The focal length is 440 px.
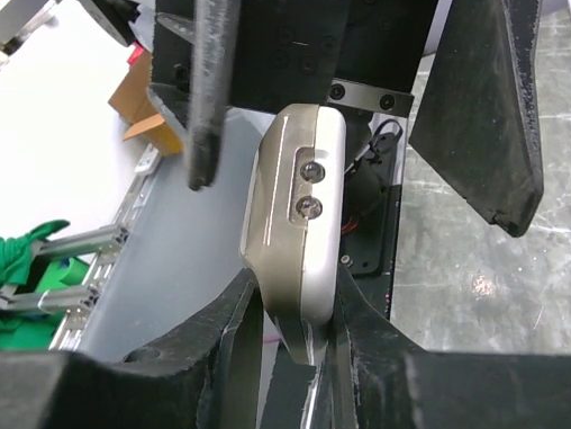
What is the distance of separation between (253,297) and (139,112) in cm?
77.7

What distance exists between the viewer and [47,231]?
0.932 meters

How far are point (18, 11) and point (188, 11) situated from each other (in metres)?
0.771

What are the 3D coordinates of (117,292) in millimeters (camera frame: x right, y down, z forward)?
(-264, 122, 709)

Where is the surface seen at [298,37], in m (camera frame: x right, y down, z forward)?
(0.004, -0.059, 0.149)

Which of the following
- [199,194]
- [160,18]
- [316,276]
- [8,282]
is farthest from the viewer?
[8,282]

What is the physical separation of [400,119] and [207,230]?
31.8 centimetres

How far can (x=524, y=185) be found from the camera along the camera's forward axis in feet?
0.302

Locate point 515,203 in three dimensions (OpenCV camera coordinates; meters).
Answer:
(0.051, -0.002, 0.094)

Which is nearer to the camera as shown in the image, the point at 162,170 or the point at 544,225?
the point at 544,225

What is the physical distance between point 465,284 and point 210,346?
1.172 ft

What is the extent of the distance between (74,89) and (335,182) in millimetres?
2107

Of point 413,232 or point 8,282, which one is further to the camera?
point 8,282

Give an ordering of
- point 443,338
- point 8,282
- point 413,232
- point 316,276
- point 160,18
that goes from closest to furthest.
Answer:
1. point 316,276
2. point 160,18
3. point 443,338
4. point 413,232
5. point 8,282

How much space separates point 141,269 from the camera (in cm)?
70.9

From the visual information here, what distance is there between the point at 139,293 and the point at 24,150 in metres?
1.326

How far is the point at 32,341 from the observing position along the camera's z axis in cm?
84.5

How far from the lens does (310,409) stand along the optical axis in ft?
1.314

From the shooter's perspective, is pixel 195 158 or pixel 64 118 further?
pixel 64 118

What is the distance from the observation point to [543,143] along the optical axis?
0.426 metres

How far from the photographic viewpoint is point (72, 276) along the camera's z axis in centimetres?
80.7

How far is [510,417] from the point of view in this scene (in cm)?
3.0

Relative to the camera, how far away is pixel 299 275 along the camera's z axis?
3.25 inches
